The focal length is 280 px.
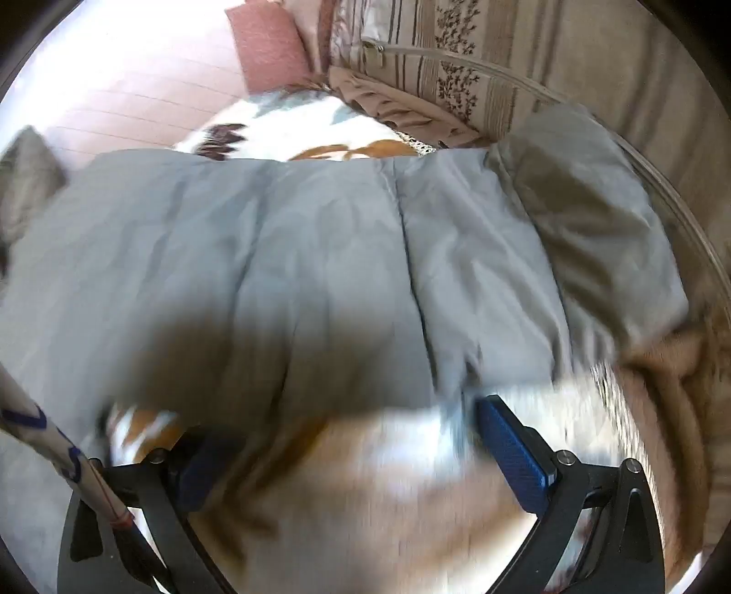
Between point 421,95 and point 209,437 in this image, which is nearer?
point 209,437

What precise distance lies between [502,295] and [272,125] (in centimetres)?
31.1

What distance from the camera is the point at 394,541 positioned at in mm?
86

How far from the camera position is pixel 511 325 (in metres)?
0.110

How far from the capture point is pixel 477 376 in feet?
0.341

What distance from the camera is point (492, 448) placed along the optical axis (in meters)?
0.089

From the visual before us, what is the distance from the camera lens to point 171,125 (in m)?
0.269

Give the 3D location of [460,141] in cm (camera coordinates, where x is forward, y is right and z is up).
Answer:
(17.4, 7.5, 12.9)

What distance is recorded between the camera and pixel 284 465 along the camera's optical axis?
0.316 feet

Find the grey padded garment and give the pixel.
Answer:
(274, 256)

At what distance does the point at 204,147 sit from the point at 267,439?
31.9 cm

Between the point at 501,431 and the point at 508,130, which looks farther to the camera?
the point at 508,130

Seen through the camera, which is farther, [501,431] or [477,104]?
[477,104]

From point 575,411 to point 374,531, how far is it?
0.100 metres

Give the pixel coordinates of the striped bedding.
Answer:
(548, 55)

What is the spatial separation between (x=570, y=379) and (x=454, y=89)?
21.5 centimetres

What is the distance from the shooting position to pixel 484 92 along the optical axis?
0.454ft

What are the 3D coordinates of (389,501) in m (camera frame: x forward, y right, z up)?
(0.094, 0.011, -0.075)

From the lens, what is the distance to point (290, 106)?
0.944 feet
